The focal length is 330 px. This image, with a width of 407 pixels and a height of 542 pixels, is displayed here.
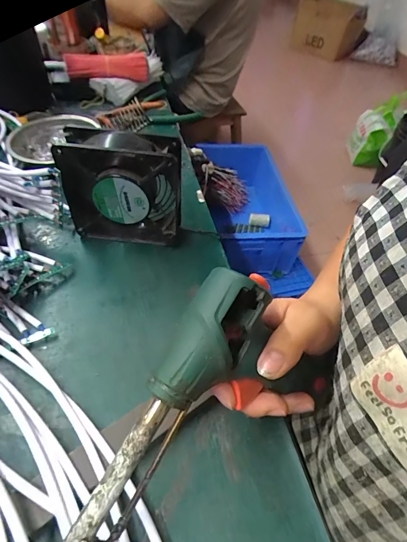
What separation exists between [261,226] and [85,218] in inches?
34.63

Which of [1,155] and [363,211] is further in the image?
[1,155]

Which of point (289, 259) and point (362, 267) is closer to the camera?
point (362, 267)

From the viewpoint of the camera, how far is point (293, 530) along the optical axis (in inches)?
8.90

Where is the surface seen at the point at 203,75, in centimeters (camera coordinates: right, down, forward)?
(0.1, -66.6, 113.4)

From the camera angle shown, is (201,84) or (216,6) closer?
(216,6)

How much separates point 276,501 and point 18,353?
23.2 centimetres

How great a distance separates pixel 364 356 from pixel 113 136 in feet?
0.93

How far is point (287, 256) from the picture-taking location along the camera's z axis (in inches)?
40.53

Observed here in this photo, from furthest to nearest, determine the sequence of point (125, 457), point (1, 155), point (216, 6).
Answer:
point (216, 6) → point (1, 155) → point (125, 457)

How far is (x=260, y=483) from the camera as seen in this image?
0.801 feet

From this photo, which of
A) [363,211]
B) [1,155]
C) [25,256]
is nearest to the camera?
[363,211]

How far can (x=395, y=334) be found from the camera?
0.18m

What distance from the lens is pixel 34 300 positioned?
33.7cm

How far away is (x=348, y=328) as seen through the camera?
0.21 metres

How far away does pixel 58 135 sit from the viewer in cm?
52.8

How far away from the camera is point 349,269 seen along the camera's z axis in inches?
8.67

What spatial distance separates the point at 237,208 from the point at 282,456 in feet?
3.56

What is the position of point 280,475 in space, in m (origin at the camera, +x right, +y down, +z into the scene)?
(0.058, 0.153, 0.250)

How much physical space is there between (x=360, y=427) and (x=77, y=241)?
1.127ft

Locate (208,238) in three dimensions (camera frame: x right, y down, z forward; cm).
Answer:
(0.7, -3.9, 40.8)

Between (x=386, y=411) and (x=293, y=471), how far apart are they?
0.370ft

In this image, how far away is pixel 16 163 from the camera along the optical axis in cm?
45.0
